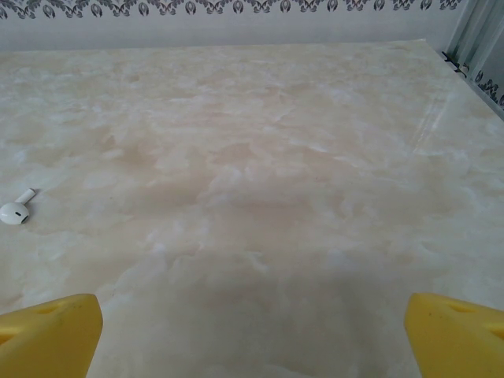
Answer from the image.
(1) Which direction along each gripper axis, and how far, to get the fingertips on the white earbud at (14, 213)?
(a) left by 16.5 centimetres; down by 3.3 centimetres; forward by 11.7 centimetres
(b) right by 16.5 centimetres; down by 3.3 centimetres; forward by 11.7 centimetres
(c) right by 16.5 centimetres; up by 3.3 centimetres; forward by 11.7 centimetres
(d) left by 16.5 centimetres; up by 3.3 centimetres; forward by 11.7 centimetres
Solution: a
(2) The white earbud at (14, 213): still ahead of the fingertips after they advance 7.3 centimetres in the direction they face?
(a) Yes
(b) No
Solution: a
